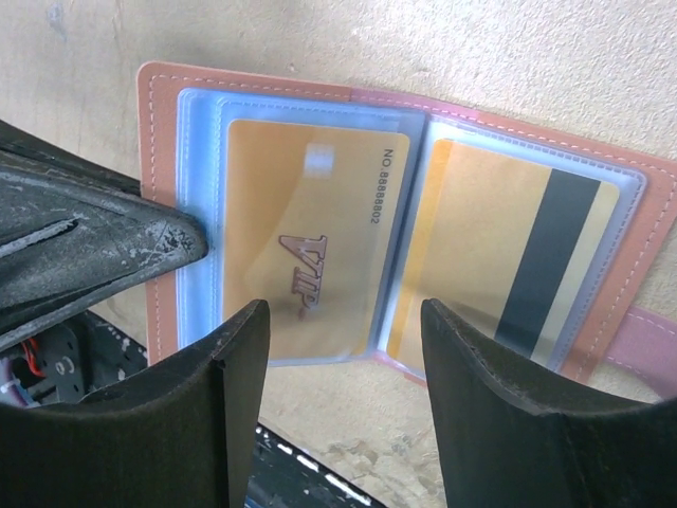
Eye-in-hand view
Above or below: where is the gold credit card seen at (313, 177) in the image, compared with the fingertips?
Above.
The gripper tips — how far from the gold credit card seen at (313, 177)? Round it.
0.04 m.
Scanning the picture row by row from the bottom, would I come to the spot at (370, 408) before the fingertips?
Yes.
